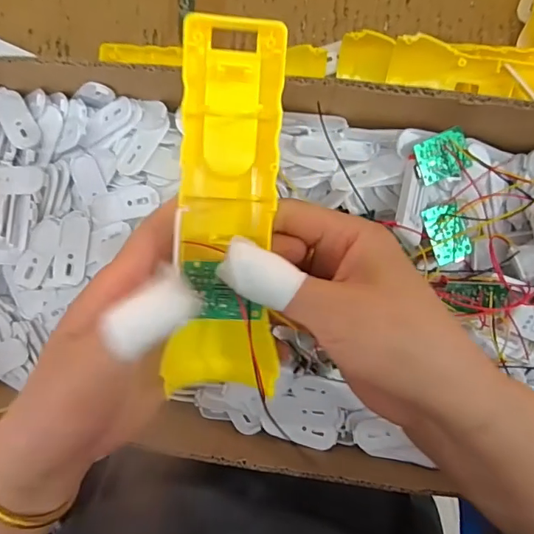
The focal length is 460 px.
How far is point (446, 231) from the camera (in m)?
0.278
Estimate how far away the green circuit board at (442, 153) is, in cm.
27.8
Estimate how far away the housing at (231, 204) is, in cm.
20.6
